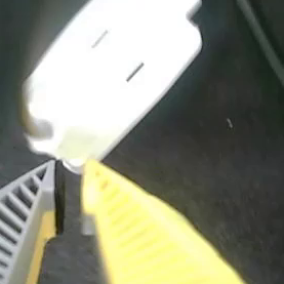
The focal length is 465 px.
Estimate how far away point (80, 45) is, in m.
0.120
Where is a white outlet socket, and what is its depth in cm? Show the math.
Location: (116, 70)
Opposite edges: (67, 24), (155, 104)
Apparent size = √((155 − 67)² + (104 − 24)²) = 119 px
True size ≈ 3.1 cm
Depth = focal length × true size / apparent size = 465 × 3.1 / 119 = 12.1 cm
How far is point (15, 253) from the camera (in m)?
0.090
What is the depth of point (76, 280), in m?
0.150
